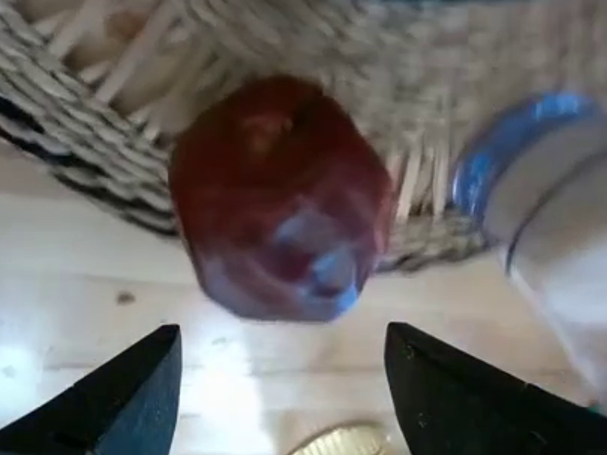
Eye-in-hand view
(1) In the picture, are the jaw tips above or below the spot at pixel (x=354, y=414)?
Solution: Above.
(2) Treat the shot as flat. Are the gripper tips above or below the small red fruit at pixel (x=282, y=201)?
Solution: Below.
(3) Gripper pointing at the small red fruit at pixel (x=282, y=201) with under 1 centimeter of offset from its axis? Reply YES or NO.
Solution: NO
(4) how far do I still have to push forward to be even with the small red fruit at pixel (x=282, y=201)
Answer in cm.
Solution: Approximately 2.0 centimeters.
